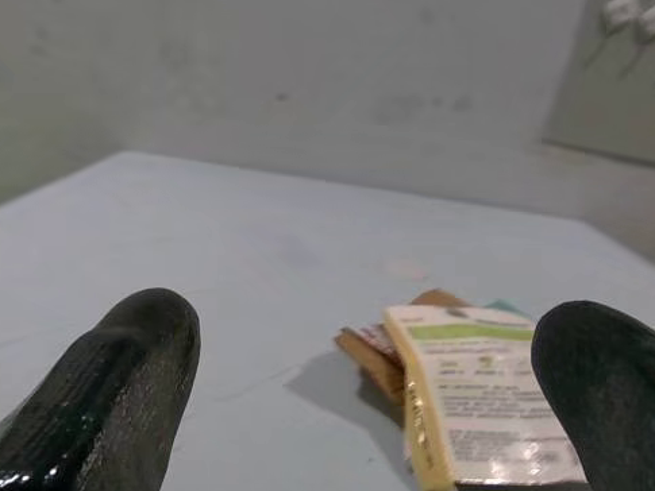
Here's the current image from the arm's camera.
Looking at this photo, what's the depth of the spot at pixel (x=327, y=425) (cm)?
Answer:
28.5 cm.
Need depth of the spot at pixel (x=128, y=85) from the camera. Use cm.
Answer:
88.5 cm.
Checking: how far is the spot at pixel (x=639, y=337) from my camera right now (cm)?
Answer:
7.8 cm.
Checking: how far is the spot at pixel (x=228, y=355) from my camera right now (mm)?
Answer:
332 mm.
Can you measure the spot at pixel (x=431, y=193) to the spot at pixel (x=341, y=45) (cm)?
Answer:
28.2 cm.
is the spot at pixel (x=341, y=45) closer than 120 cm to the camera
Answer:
Yes.
